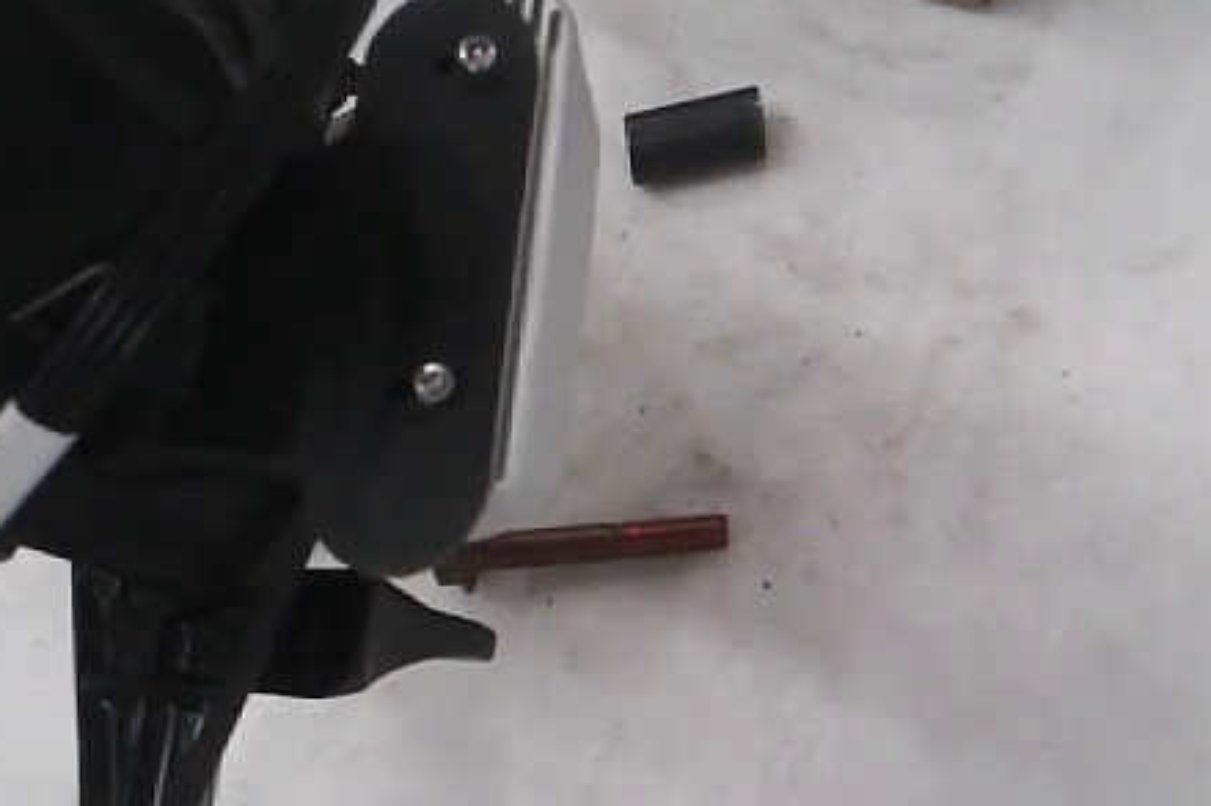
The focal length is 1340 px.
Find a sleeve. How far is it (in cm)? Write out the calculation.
Position in the image: (694, 136)
Edge pixels: (628, 154), (765, 123)
Apparent size = √((765 − 628)² + (154 − 123)²) = 140 px
Physical size ≈ 3.4 cm
Distance from the camera = focal length × physical size ÷ apparent size = 1340 × 3.4 ÷ 140 = 32.5 cm
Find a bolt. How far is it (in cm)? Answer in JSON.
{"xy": [579, 551], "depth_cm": 33.2}
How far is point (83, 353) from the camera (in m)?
0.164
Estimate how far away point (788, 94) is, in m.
0.345
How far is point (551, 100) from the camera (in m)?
0.168
